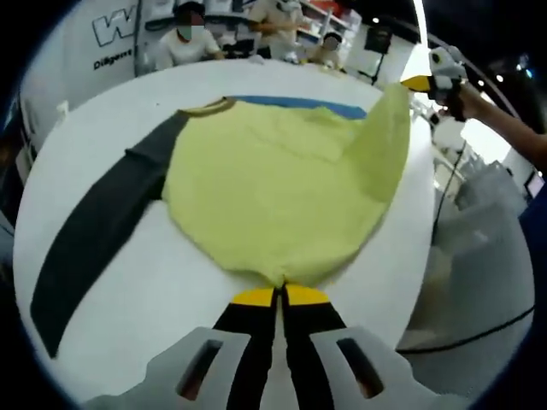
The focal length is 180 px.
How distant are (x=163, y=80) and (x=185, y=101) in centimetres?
33.2

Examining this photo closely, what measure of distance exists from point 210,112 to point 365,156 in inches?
11.15

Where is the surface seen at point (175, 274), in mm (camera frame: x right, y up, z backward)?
(-87, -58, -129)

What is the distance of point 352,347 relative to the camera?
48mm

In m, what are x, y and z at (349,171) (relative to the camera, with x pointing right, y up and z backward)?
(0.104, 0.051, -0.249)

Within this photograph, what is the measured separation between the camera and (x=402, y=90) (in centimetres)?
18.8

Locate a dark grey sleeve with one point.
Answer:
[90,243]

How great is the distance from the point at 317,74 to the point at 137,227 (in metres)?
1.197

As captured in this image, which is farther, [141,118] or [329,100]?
[329,100]

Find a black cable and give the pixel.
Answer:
(480,336)

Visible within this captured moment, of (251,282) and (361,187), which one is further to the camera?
(361,187)

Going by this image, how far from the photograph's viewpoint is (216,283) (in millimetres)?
135

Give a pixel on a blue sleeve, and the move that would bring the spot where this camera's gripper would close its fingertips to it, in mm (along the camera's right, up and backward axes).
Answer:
(296, 104), offset (47, 297, -268)

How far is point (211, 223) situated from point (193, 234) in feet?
0.066

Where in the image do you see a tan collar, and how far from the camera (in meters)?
(206, 108), 0.305 meters

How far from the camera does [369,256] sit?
179 mm

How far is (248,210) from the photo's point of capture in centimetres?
17.8

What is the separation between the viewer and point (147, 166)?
0.190m

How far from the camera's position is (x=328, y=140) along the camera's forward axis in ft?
0.991

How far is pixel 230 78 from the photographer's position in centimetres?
50.5

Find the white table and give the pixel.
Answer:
(162, 289)

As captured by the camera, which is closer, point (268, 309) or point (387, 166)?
point (268, 309)
